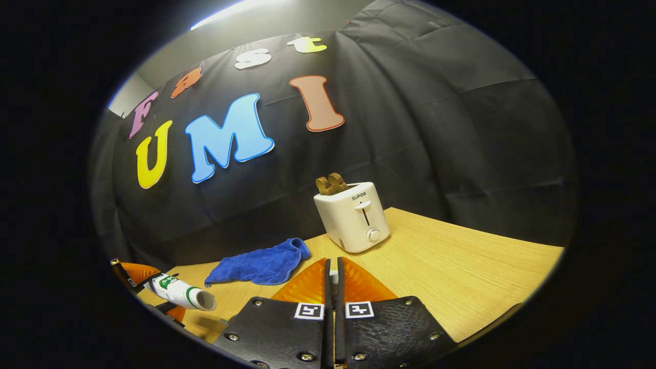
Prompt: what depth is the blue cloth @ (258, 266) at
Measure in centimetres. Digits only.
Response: 37.4

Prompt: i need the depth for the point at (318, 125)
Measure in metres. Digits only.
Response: 0.599

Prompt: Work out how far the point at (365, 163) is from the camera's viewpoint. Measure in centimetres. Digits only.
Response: 65.1

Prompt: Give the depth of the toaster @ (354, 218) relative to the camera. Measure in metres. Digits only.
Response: 0.336

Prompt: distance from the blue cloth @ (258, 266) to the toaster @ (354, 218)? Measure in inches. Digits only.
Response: 11.9

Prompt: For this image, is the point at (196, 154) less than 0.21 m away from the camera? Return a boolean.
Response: false

